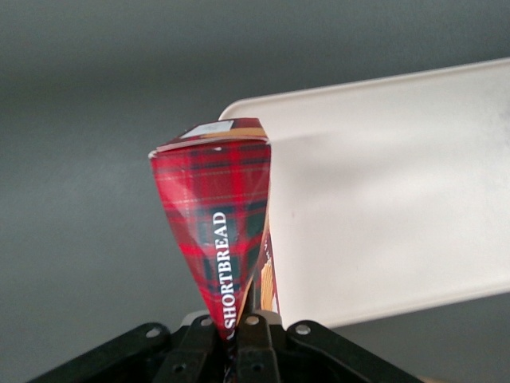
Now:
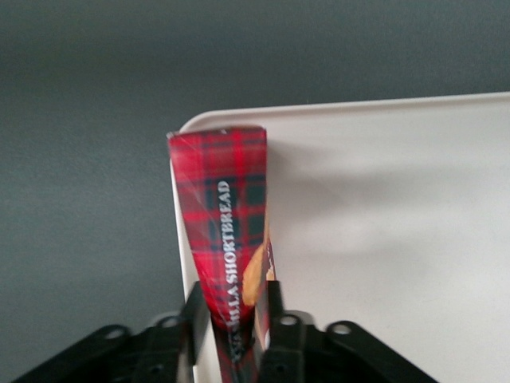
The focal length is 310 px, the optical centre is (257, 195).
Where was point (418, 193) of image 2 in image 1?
[387, 146]
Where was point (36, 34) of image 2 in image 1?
[117, 59]
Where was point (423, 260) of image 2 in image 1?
[394, 193]
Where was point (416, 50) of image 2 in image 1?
[378, 44]
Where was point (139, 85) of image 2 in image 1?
[188, 87]
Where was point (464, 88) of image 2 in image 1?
[414, 68]
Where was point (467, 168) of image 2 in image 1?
[420, 126]
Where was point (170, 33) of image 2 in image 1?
[206, 49]
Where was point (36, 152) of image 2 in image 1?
[123, 139]
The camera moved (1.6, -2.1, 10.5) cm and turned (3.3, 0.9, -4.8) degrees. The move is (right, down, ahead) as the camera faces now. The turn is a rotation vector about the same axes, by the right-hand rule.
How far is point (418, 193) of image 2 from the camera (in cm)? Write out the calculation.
Match in image 1: (387, 146)
Lens distortion: small
With the camera's turn undone = (387, 146) rotated by (-3.3, -0.9, 4.8) degrees = (383, 175)
Shift in x = 383 - 418 = -35 px
Pixels from centre = 383 - 257 = 126 px
Depth = (focal length * move right - pixels from centre * move ahead) / shift = (310 * 1.6 - 126 * 10.5) / (-35) = (496 - 1323) / (-35) = -827 / (-35) = 23.6 cm
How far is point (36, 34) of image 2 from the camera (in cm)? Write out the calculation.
Match in image 1: (117, 59)
Lens distortion: small
With the camera's turn undone = (117, 59) rotated by (-3.3, -0.9, 4.8) degrees = (126, 68)
Shift in x = 126 - 36 = 90 px
Pixels from centre = 126 - 257 = -131 px
Depth = (focal length * move right - pixels from centre * move ahead) / shift = (310 * 1.6 - (-131) * 10.5) / 90 = (496 - (-1375.5)) / 90 = 1871.5 / 90 = 20.8 cm
